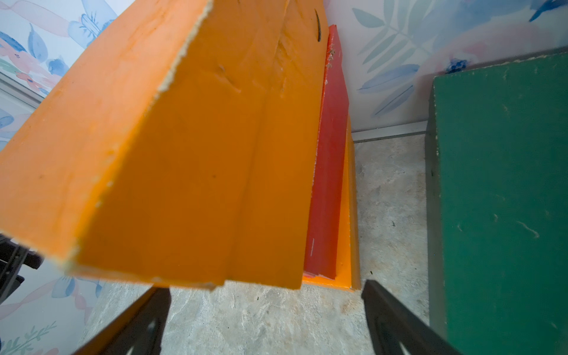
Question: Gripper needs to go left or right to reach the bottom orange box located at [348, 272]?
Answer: right

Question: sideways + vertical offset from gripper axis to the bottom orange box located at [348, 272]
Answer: right by 8.5 centimetres, then down by 10.1 centimetres

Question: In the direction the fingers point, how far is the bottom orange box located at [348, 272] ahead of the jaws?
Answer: 9.4 centimetres

